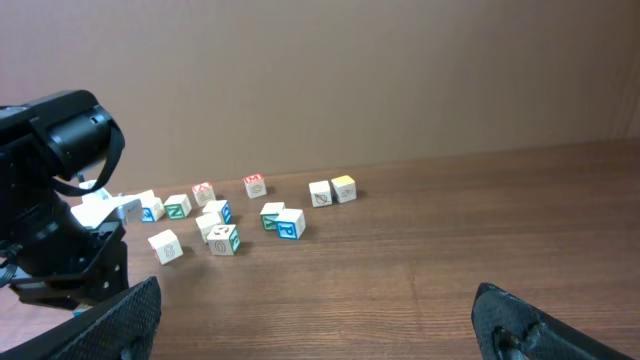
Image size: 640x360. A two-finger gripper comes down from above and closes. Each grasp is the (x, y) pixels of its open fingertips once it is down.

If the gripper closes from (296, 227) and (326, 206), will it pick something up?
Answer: No

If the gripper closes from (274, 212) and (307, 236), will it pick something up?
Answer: Yes

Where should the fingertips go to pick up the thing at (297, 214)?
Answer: [[266, 241], [307, 215]]

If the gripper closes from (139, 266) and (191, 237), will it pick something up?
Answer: Yes

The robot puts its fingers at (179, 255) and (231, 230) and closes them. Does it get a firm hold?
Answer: No

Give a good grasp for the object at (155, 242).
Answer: [[148, 262], [186, 242]]

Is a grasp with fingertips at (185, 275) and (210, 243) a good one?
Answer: No

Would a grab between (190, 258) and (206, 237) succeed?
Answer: No

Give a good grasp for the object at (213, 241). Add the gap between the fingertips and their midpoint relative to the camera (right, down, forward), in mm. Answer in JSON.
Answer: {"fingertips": [[202, 246], [250, 245]], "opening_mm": 68, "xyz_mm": [-121, 90, 434]}

